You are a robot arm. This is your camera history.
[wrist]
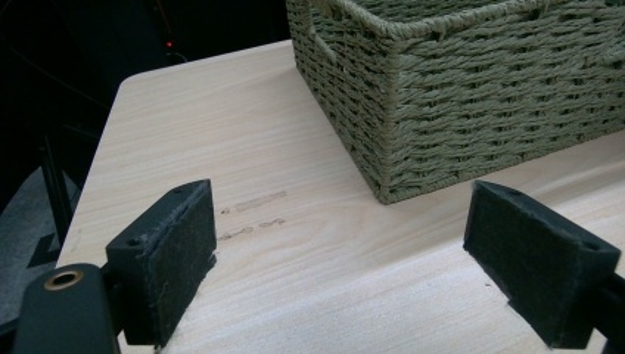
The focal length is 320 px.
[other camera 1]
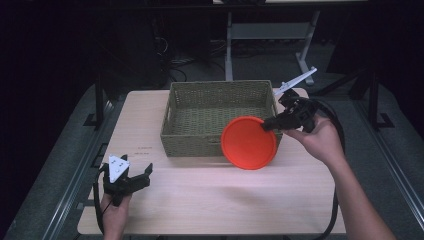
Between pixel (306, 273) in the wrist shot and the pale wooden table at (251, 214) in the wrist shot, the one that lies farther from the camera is the pale wooden table at (251, 214) in the wrist shot.
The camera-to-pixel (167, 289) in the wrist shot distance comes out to 3 inches.
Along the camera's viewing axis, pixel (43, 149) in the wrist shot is 39 inches out.
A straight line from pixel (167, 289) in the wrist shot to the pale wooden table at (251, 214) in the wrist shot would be 7 inches long.
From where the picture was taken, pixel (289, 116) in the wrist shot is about 13 inches away.
